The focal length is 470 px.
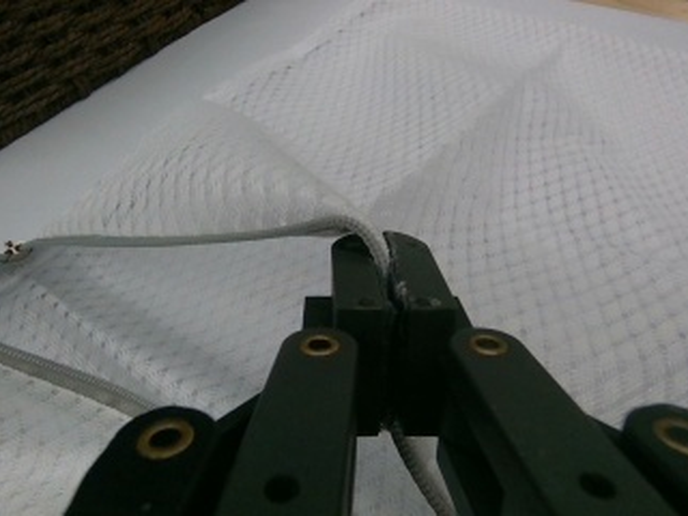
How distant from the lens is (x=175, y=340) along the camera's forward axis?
0.514 ft

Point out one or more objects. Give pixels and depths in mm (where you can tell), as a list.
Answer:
- wicker basket (24,74): 233 mm
- mesh bag (560,170)

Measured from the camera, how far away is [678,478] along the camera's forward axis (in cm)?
5.1

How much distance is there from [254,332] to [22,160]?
0.549 feet

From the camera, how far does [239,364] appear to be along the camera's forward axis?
0.14 meters

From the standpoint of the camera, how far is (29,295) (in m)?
0.17

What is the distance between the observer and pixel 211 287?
0.17 meters

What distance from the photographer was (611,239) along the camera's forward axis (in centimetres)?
17.3

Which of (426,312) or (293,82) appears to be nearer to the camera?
(426,312)

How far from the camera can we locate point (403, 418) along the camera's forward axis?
0.08 metres

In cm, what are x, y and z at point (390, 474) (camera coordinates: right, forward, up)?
(1.1, 10.7, -5.0)

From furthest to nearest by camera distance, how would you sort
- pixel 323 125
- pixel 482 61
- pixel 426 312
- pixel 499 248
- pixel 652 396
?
pixel 482 61, pixel 323 125, pixel 499 248, pixel 652 396, pixel 426 312

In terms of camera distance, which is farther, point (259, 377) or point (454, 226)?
point (454, 226)

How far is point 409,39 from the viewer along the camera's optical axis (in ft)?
0.92

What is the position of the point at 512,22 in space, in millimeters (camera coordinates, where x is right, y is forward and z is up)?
(105, 288, 146)

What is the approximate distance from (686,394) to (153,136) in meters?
0.24

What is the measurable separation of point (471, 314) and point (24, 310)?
158 millimetres

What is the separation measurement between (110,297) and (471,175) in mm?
152
